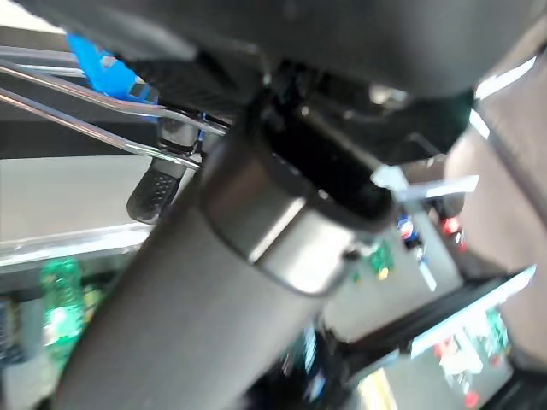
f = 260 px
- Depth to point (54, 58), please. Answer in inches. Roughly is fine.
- About 23 inches
